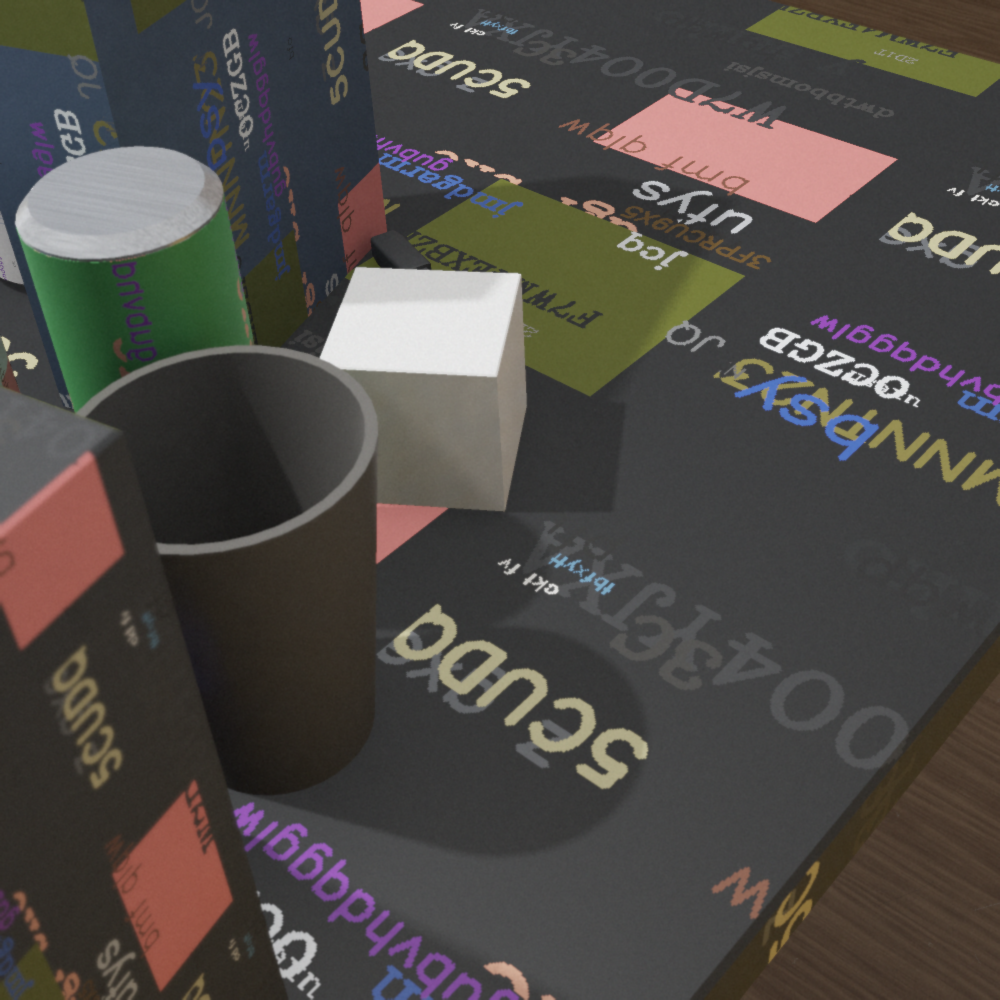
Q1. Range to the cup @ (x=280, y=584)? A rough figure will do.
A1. 13 inches.

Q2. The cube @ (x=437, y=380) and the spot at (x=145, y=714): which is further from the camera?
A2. The cube @ (x=437, y=380).

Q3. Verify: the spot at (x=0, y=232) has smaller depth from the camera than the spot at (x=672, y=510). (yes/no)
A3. No.

